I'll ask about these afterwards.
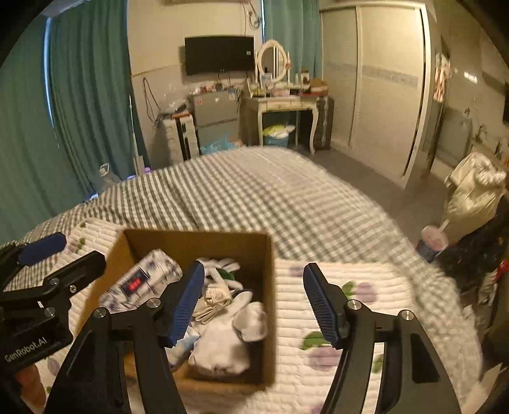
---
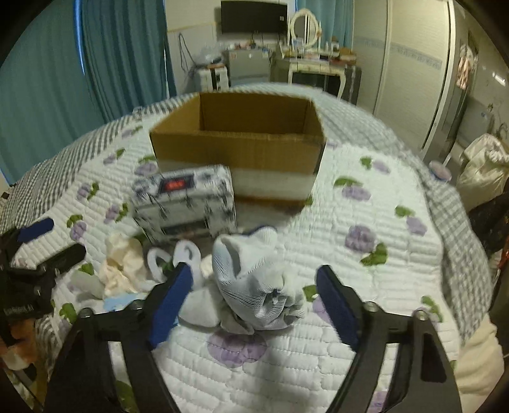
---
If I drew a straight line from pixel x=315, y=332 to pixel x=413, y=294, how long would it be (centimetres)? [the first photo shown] roughly 19.7 cm
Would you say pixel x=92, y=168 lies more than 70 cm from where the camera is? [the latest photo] no
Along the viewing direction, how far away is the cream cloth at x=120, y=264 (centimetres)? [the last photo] Somewhere near 18.5 cm.
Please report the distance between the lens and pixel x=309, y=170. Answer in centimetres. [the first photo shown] About 52.4 cm from the camera.
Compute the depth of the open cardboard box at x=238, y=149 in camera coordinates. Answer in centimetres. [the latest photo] Around 20.9 cm.
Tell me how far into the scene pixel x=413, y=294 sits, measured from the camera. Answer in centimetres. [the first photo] Approximately 23.8 cm.
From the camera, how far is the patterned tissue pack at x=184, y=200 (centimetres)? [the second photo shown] 18.2 cm.
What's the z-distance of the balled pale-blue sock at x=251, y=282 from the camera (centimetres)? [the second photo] Its depth is about 12.2 cm.
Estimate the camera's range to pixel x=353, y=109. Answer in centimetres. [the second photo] Its depth is about 48.9 cm.
